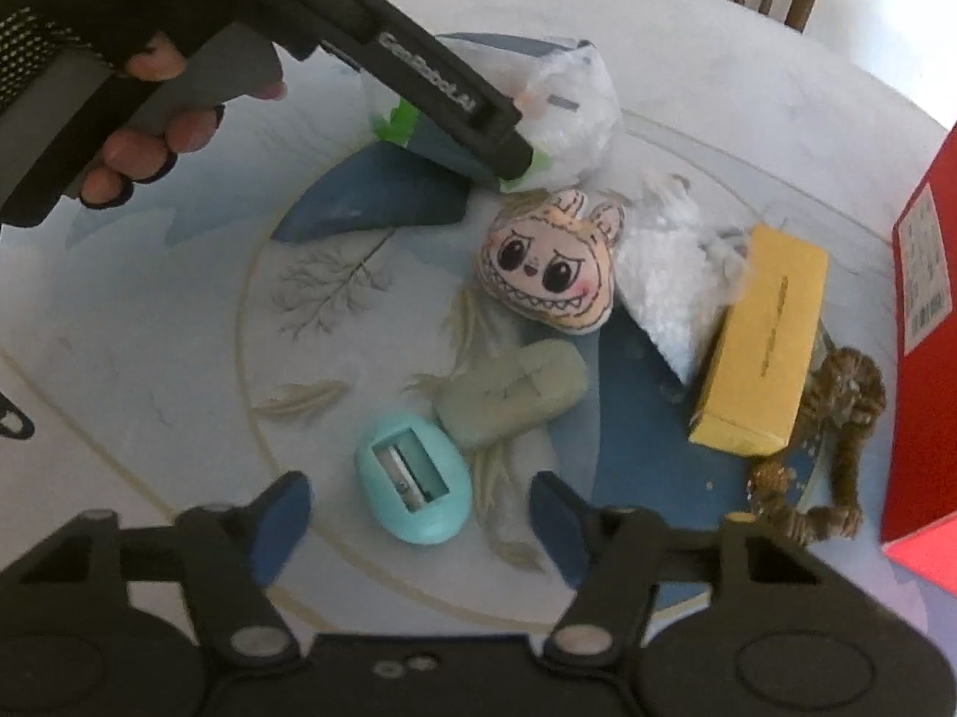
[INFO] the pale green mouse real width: 27 millimeters
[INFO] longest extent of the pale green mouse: 51 millimeters
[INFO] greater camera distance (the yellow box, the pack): The pack
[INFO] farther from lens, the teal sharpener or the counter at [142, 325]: The counter
